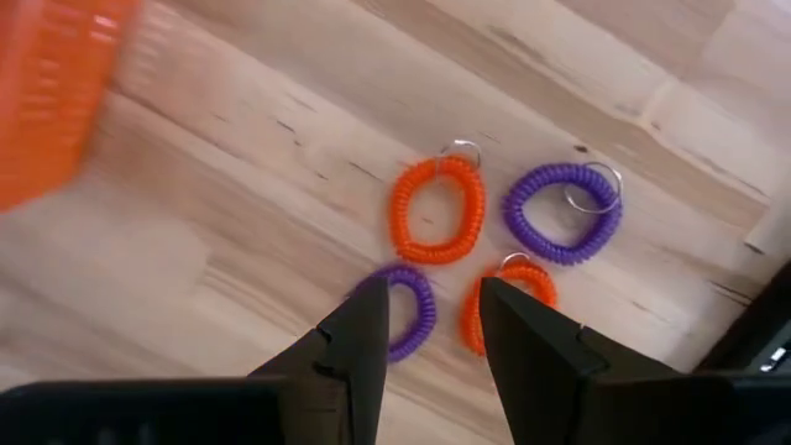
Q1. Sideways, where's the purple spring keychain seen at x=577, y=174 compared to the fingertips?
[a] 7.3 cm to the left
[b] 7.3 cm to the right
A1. b

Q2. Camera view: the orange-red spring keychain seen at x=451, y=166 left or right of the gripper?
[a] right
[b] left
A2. a

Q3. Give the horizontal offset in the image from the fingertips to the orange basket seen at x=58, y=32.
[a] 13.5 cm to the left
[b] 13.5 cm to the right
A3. a

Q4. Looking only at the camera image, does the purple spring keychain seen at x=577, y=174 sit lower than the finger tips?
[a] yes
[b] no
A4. b

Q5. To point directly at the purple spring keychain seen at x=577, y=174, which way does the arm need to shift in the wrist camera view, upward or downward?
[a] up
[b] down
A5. a

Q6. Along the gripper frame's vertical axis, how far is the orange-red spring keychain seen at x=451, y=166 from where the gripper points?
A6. 1.4 cm up

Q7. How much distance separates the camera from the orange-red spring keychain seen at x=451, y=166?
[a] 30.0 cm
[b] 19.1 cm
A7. b

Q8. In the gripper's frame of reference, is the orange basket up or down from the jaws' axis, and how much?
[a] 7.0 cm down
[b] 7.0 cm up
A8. b

